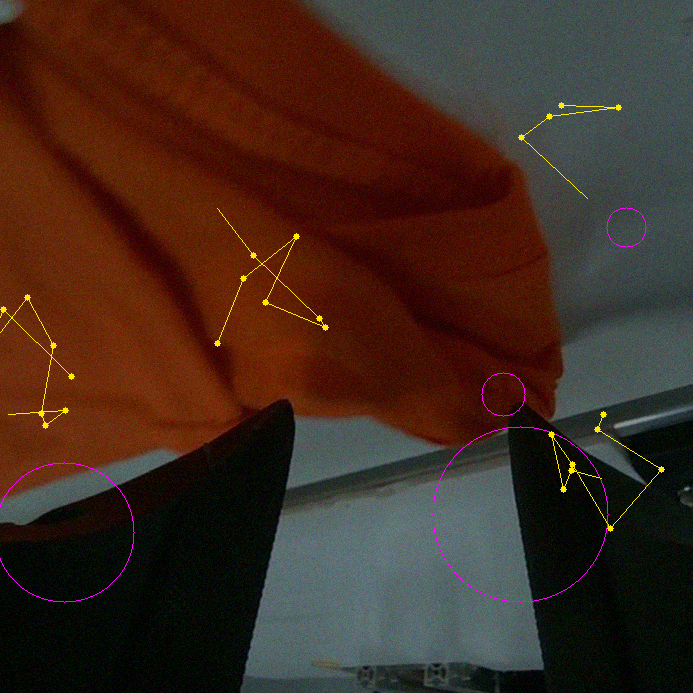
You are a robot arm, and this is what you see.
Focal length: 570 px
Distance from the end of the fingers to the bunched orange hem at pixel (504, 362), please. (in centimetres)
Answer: 3.5 cm
